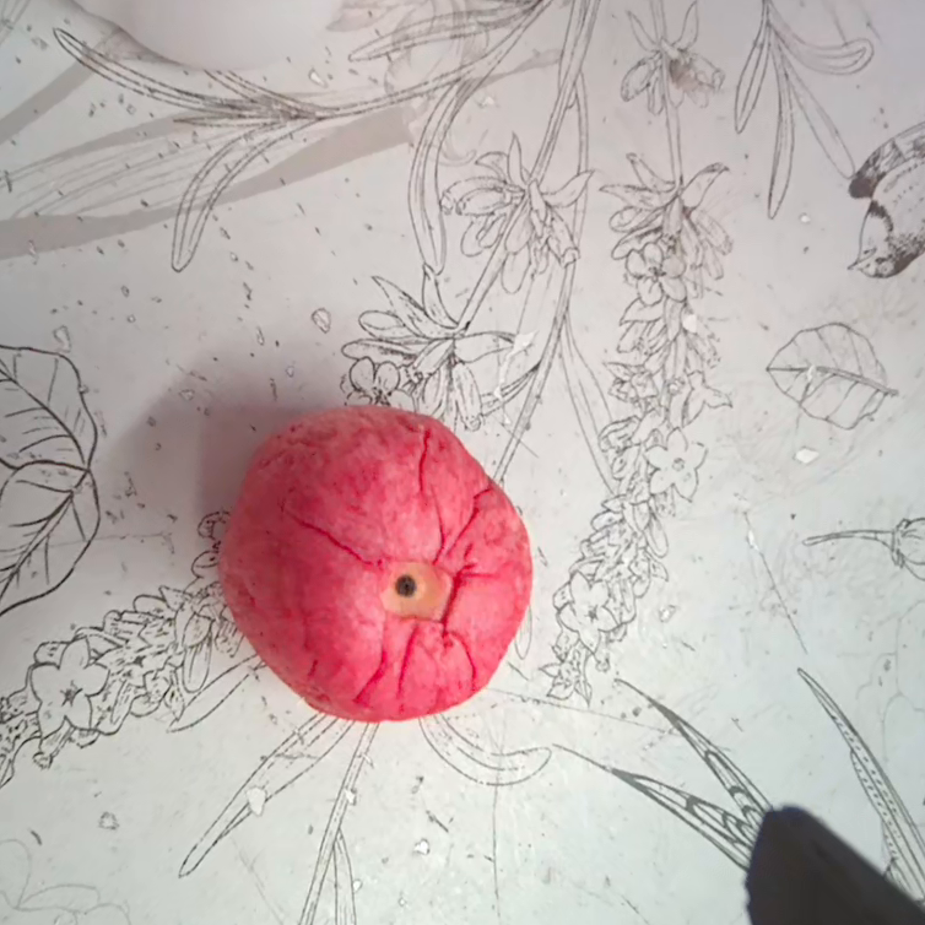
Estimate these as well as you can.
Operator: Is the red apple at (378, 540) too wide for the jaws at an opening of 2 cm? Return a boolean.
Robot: True
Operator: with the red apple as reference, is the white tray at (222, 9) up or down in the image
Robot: Up
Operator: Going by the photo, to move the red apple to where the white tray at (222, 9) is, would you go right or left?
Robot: Left
